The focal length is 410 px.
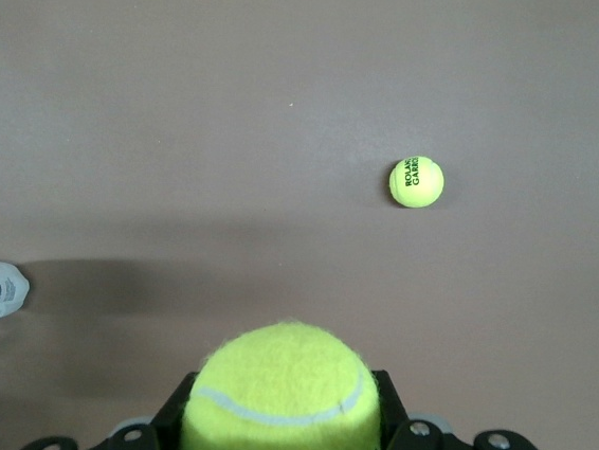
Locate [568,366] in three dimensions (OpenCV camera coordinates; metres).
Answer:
(0.408, 0.215, 0.594)

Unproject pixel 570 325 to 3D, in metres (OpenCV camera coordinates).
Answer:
(0.405, 0.150, 0.587)

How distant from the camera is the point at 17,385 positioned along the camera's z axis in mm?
600

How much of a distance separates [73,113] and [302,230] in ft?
1.124

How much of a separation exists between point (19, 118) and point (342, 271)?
0.481 metres

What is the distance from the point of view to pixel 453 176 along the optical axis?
564 millimetres

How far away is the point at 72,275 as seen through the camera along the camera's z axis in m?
0.582

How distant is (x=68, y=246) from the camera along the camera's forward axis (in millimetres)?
577

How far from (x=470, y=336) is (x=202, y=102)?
1.652 feet

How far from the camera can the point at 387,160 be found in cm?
56.2

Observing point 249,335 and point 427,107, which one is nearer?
point 249,335

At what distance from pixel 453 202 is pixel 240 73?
33.9 cm

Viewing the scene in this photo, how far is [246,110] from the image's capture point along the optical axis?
0.556 meters

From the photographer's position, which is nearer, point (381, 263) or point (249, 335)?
point (249, 335)

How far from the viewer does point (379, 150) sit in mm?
561

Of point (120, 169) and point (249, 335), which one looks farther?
point (120, 169)

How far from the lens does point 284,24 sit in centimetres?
54.4
